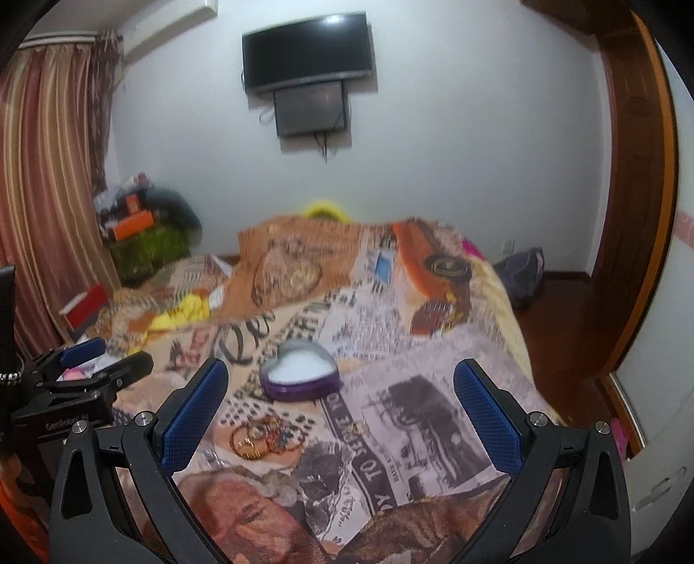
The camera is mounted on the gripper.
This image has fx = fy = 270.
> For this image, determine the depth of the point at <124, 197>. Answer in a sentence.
The distance from the camera to the point at <124, 197> is 47.5 inches.
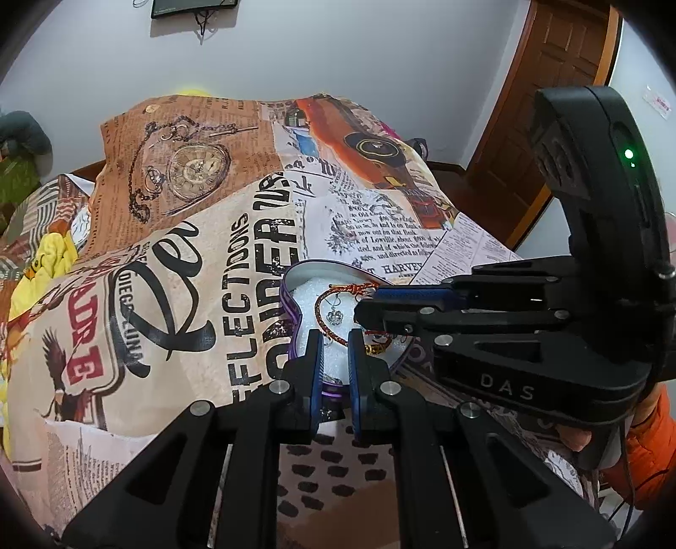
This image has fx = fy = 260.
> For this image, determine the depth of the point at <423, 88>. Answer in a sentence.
The distance from the camera to the point at <423, 88> is 52.1 inches.
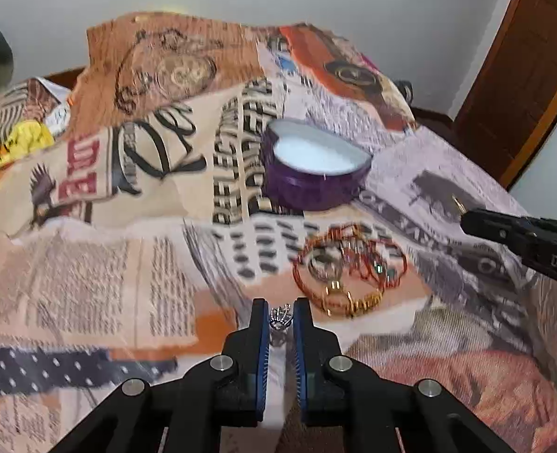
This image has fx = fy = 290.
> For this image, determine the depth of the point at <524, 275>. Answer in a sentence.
The distance from the camera to the point at <524, 275> is 8.1 inches.
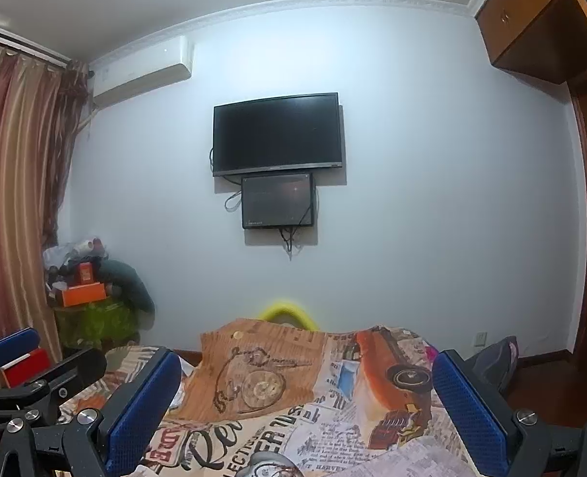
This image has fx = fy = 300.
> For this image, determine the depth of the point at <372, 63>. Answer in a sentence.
The distance from the camera to the point at <372, 63> is 61.7 inches.
